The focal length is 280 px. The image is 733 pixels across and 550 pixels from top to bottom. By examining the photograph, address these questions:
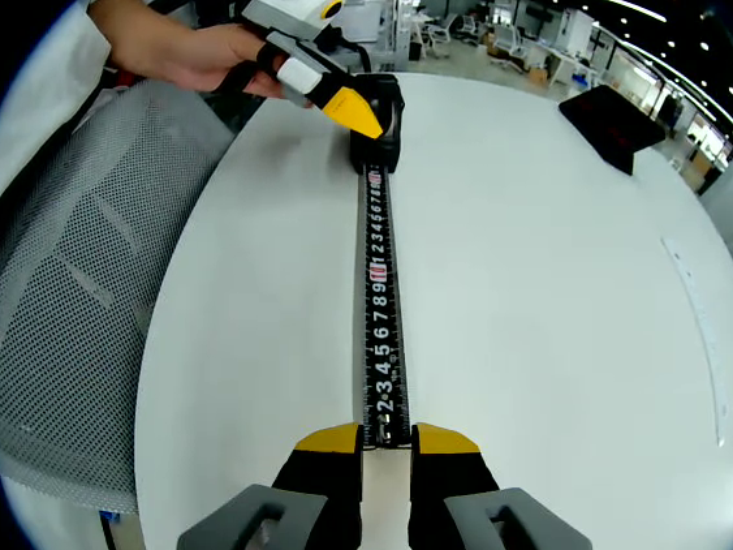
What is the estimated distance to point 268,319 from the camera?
0.172m

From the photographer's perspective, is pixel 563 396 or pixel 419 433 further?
pixel 563 396

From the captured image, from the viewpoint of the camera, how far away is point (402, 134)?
0.970 feet

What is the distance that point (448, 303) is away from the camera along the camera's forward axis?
0.578ft

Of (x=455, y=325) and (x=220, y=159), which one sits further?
(x=220, y=159)

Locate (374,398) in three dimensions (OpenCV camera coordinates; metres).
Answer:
(0.003, 0.061, 0.127)

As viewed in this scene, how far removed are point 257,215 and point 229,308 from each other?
0.092 metres

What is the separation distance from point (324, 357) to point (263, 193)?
0.170m

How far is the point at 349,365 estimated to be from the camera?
155 mm

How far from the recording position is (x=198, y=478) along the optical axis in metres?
0.110

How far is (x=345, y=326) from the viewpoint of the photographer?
170mm

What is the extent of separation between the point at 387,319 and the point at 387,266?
0.127 ft

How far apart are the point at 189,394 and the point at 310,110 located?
38.0 centimetres

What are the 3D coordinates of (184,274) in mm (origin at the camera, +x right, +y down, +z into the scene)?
(-152, -2, 194)

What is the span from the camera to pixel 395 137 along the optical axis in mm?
230

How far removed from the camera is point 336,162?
0.266 meters

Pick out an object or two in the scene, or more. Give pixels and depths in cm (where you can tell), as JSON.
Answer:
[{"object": "case", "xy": [375, 153], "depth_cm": 23.4}, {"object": "mesh chair", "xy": [70, 308]}, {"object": "blade", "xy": [378, 308], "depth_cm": 16.5}]

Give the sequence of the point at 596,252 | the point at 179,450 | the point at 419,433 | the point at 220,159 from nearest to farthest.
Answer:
the point at 419,433
the point at 179,450
the point at 596,252
the point at 220,159
